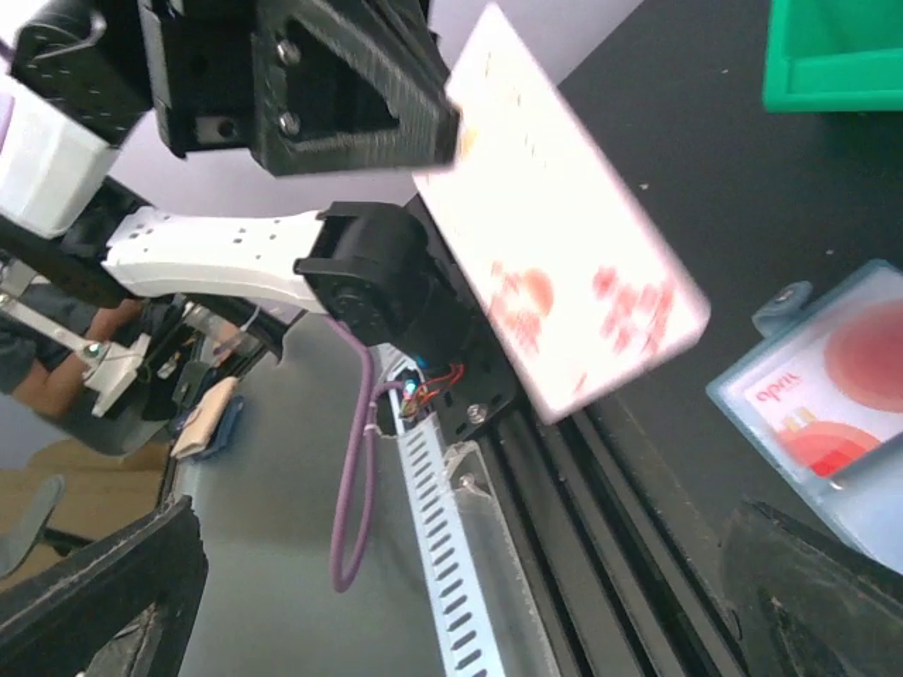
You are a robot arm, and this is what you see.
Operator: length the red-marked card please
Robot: around 0.087 m
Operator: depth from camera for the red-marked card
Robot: It's roughly 0.123 m from the lens.
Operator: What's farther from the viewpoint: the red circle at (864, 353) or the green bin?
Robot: That's the green bin.
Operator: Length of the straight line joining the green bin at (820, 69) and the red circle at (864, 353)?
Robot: Looks like 0.171 m.
